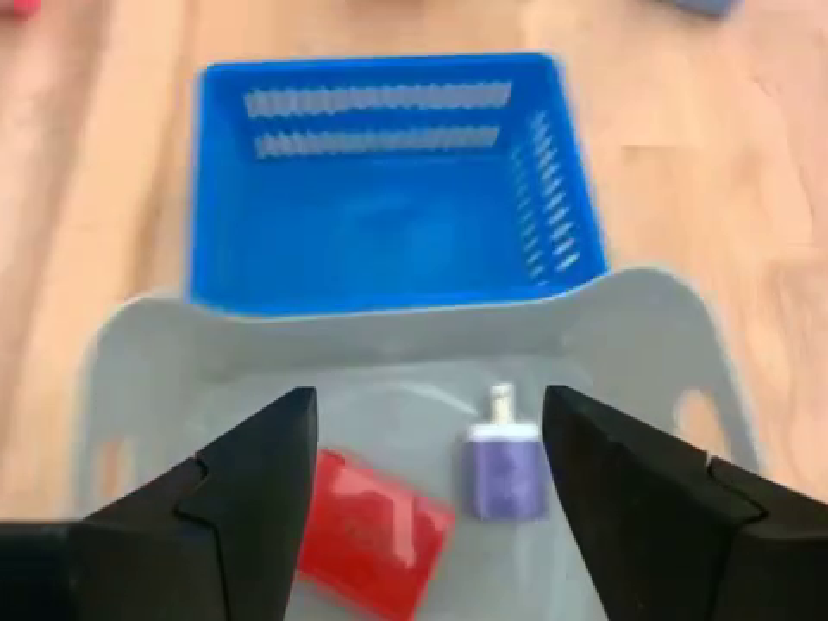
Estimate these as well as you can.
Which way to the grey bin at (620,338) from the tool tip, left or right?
right
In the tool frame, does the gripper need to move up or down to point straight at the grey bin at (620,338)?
down
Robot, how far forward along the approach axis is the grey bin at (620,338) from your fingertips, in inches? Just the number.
3.7
